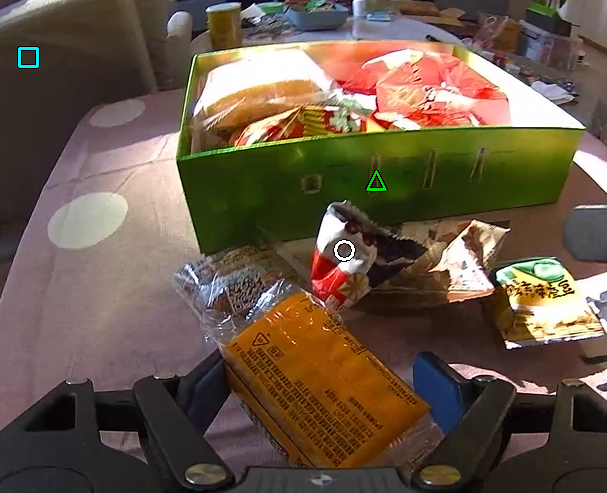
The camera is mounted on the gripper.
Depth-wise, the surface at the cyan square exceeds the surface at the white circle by 21.9 cm.
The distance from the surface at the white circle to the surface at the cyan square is 51.3 cm.
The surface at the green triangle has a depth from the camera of 22.5 cm.
